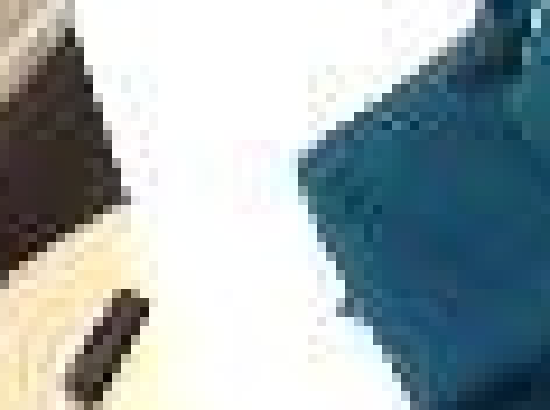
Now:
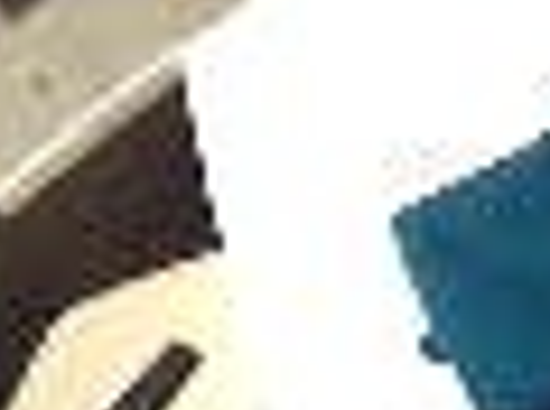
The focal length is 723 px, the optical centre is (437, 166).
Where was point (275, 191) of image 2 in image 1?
[185, 142]
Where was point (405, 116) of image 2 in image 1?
[304, 40]
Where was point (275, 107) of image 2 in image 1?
[168, 48]
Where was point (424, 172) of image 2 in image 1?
[327, 102]
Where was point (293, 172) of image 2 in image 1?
[201, 113]
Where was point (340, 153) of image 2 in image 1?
[247, 84]
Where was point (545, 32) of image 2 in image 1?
out of view
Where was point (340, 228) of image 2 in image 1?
[249, 175]
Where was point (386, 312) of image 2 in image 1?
[307, 267]
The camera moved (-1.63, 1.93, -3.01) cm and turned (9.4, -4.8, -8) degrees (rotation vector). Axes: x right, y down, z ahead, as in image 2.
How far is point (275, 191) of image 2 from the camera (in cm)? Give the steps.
Same point in image 1: (185, 142)
Lens distortion: too large to triangulate
Estimated depth ≈ 47.5 cm
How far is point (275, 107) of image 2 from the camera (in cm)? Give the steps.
Same point in image 1: (168, 48)
Lens distortion: too large to triangulate
Estimated depth ≈ 58.1 cm
